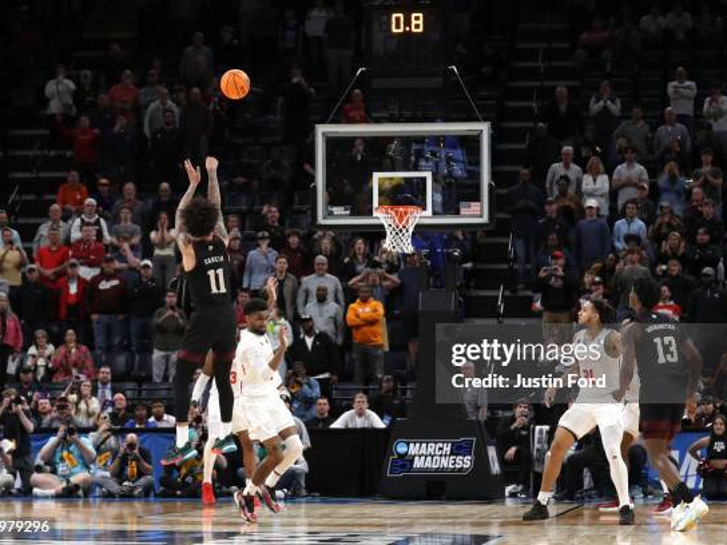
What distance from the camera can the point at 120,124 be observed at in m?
28.4

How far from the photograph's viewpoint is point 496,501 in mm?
19517

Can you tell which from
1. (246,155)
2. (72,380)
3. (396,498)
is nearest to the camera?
(396,498)

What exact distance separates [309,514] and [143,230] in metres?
10.6

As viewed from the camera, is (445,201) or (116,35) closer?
(445,201)

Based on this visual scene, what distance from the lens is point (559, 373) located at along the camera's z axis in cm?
2194

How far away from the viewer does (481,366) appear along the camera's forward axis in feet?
72.5

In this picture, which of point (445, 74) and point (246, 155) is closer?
point (445, 74)

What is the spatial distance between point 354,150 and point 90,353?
275 inches

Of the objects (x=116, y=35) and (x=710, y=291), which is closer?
(x=710, y=291)

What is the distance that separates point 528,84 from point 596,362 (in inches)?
605

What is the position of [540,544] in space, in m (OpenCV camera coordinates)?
(1.47, 2.26, 13.10)

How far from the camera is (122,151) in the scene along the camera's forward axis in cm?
2850

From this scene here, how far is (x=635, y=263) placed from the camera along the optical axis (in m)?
23.0

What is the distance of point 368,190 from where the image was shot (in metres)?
20.2

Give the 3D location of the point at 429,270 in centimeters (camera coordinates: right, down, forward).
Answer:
(101, -3, 2397)

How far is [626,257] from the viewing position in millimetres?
23050

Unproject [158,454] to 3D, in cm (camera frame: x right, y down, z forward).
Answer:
(-288, 257, 2215)

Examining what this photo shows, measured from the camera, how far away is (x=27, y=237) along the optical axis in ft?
94.5

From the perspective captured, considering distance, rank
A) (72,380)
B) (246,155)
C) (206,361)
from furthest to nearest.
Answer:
(246,155) → (72,380) → (206,361)

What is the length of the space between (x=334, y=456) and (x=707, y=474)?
4.95 m

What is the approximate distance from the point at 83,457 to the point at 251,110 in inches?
379

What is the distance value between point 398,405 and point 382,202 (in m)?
3.43
